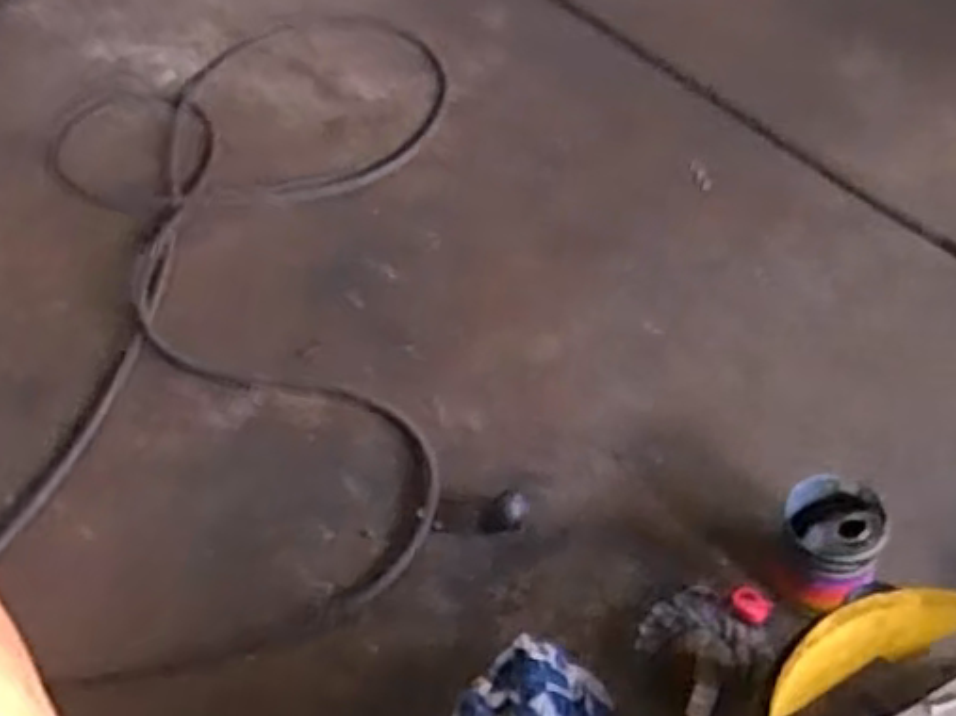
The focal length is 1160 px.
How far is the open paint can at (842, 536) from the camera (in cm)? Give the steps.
Edge pixels: (830, 476), (830, 610)
True span ≈ 14.2 cm
Apparent span = 610 - 476 = 134 px
Distance = focal length · true span / apparent span = 1160 · 14.2 / 134 = 122.9 cm
